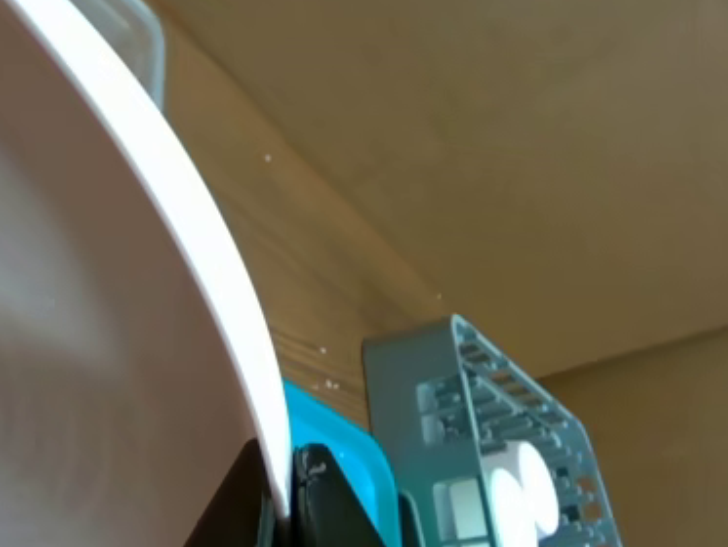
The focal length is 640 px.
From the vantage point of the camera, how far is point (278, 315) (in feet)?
1.822

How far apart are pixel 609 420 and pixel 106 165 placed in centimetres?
121.5

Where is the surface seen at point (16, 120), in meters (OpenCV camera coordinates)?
(-0.056, -0.025, 0.096)

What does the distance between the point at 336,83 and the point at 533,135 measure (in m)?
0.245

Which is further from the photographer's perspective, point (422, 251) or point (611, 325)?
point (611, 325)

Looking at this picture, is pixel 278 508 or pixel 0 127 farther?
pixel 0 127

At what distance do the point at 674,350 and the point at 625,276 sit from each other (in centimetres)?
26.3

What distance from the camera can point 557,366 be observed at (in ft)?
4.028

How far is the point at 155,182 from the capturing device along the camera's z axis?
7.5 centimetres

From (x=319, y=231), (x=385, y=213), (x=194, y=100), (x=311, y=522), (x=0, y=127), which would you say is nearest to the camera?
(x=311, y=522)

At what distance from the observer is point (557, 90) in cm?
70.9

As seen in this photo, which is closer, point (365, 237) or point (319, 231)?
point (319, 231)

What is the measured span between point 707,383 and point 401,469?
73.3 cm

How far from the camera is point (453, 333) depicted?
2.156 ft

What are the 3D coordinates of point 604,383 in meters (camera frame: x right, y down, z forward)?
(0.428, 0.198, 1.212)

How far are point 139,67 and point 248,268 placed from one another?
22.2 centimetres

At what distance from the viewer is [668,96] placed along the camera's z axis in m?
0.725

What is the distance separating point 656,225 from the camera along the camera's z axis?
90.4 cm

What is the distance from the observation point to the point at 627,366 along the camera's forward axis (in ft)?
3.947

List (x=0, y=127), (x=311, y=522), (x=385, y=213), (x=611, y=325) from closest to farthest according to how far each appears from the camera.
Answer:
(x=311, y=522)
(x=0, y=127)
(x=385, y=213)
(x=611, y=325)

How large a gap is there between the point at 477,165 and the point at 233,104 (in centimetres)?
32.2

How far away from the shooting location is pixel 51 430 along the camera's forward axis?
12.3cm

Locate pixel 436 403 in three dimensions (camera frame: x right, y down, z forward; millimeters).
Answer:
(68, 126, 635)
